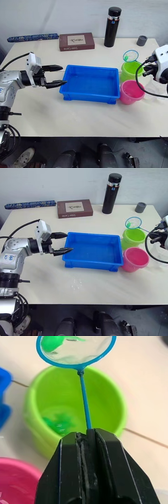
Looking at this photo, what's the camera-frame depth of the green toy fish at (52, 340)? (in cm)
18.0 cm

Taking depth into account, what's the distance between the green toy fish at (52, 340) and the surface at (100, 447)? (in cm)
14.1 cm

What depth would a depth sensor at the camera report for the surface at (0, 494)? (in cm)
19.1 cm

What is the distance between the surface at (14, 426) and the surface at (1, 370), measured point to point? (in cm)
7.7 cm

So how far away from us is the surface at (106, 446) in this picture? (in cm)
7.1 cm

